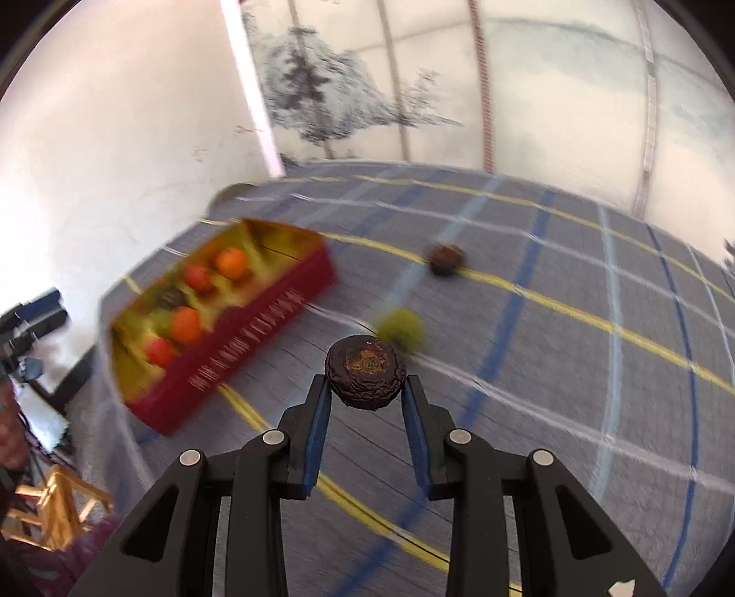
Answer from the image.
> Is the point at (x=408, y=370) in excess of 30 cm from the lens? (yes/no)
No.
> Need the closer of the point at (x=361, y=412) and the point at (x=300, y=435) to the camera.
The point at (x=300, y=435).
> The point at (x=395, y=197) is how far from the point at (x=436, y=495)?
Roughly 43.3 cm.
> Depth to the point at (x=503, y=197), please.
Roughly 38.5 cm.
